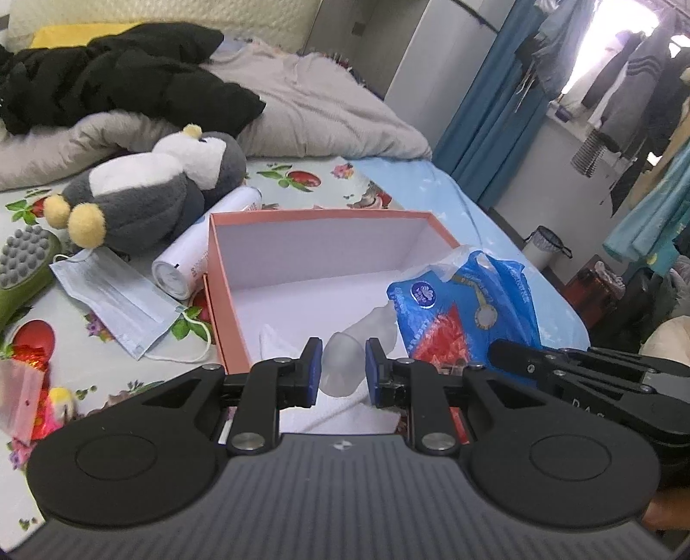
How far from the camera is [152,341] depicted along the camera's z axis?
297 millimetres

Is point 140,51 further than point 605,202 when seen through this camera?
No

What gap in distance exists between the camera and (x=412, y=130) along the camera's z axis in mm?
1025

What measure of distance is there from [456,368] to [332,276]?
0.904 ft

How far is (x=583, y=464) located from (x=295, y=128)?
2.306 ft

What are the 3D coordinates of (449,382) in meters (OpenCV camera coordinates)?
(0.032, 0.034, 0.091)

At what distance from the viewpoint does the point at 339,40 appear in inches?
67.02

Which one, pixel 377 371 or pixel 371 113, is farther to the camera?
pixel 371 113

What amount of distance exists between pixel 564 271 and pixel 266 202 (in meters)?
2.128

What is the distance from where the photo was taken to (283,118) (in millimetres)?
615

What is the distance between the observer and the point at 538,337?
17.4 centimetres

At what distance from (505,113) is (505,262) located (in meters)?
2.167

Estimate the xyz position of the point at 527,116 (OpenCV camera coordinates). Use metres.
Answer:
(1.231, -1.034, 1.729)

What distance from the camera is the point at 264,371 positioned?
9.2 cm

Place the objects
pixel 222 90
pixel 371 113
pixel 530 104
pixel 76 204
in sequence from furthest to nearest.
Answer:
pixel 530 104, pixel 371 113, pixel 222 90, pixel 76 204

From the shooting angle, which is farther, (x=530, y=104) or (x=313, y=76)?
(x=530, y=104)

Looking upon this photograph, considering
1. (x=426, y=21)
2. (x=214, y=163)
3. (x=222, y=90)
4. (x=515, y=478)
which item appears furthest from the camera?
(x=426, y=21)

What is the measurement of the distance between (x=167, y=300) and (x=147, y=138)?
0.323 metres

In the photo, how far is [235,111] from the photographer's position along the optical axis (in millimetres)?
496

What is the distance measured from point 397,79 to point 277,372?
6.599 ft

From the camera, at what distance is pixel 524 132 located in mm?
1813

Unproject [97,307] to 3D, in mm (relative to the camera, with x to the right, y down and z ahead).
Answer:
(-271, 40, 277)

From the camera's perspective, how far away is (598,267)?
4.275ft
